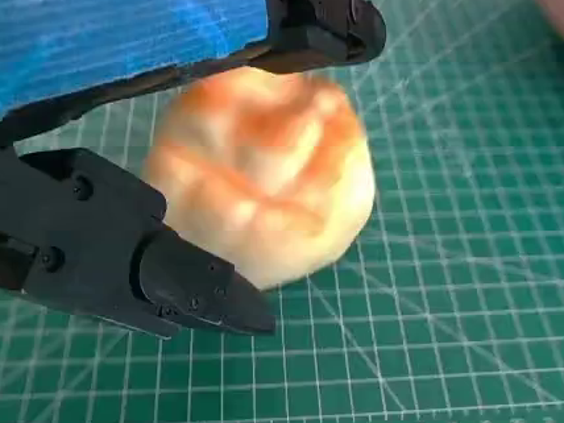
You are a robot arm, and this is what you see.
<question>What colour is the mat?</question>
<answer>Green with pale lines</answer>
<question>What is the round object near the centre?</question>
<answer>A bread roll or bun</answer>
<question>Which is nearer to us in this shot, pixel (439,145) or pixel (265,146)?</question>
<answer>It looks like pixel (265,146) is nearer.</answer>
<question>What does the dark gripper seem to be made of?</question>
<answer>Black plastic</answer>
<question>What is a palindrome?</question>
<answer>A palindrome is a word or phrase that reads the same forwards and backwards.</answer>
